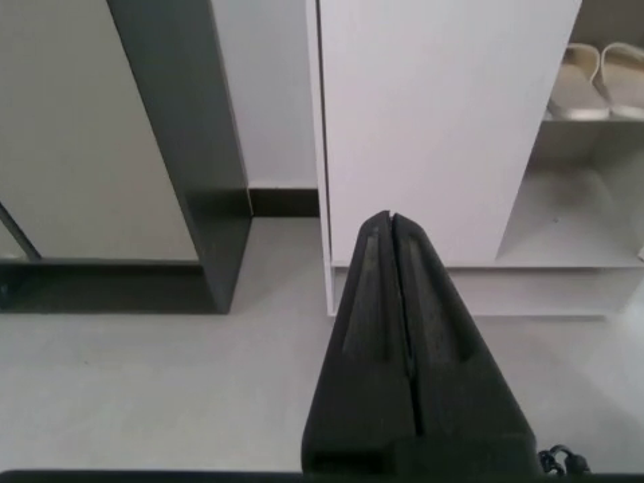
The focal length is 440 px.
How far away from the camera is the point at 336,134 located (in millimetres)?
472

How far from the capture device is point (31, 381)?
66.1 cm

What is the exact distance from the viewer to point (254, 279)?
778 millimetres

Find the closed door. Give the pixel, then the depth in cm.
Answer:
(438, 121), 45.3 cm

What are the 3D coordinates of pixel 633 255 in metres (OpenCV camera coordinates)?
(0.442, 0.020, 0.585)

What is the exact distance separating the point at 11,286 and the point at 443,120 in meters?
0.716

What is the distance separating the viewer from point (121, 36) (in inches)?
16.42

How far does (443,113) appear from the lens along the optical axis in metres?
0.447

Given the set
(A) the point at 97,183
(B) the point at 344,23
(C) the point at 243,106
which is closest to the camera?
(B) the point at 344,23

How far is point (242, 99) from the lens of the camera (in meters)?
0.735

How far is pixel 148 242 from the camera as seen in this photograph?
0.605 m

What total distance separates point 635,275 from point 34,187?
0.814 metres

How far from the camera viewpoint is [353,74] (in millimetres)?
424

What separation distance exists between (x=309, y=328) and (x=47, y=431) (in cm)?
37.6

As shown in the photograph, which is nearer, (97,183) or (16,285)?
(97,183)

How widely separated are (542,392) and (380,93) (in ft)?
1.551

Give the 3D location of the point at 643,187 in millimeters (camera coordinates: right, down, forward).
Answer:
(452, -77, 581)

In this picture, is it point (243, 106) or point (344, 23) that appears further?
point (243, 106)
